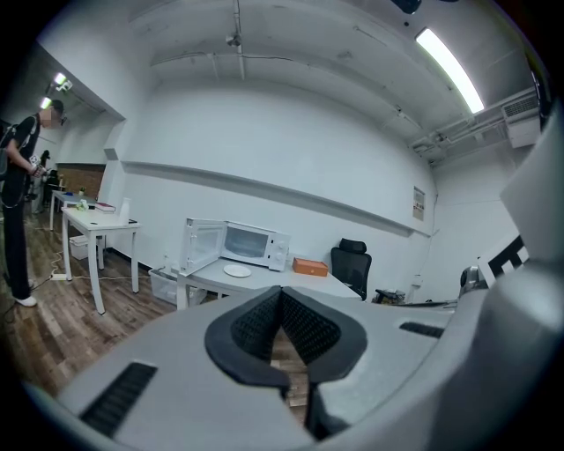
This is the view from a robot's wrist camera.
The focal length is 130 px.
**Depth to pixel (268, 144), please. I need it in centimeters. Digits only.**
144.6

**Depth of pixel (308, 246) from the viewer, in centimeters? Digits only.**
166.1

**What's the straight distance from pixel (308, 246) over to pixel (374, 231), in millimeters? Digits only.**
1098

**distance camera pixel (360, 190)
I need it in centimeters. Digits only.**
161.7

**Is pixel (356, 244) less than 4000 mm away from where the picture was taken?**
Yep.

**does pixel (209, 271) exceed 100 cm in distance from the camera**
Nope.

